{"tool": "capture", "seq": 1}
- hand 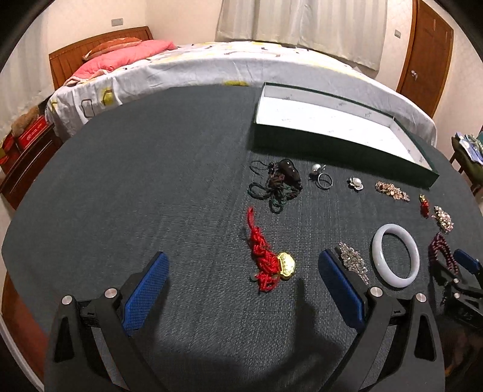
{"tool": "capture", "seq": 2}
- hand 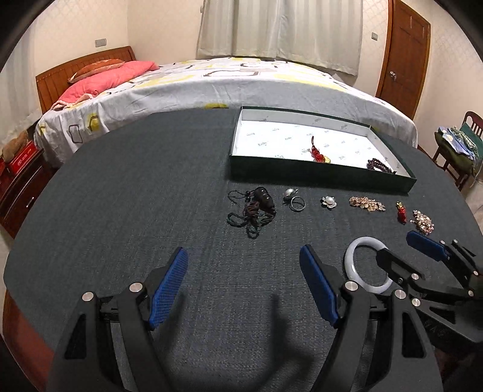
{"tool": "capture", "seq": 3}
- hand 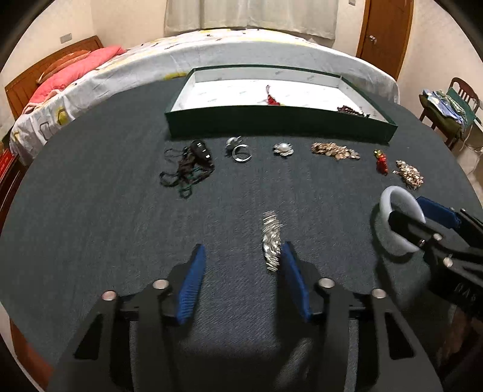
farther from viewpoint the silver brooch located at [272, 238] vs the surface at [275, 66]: surface at [275, 66]
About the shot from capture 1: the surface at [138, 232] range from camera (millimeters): 146
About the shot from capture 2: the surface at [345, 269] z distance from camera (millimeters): 156
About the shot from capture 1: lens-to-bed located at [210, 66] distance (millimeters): 464
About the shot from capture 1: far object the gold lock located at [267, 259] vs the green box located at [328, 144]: green box
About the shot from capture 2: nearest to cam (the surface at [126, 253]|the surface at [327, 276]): surface at [327, 276]
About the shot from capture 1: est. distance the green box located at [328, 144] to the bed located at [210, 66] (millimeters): 492
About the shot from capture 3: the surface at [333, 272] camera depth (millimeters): 118
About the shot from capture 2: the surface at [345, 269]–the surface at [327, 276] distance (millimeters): 102
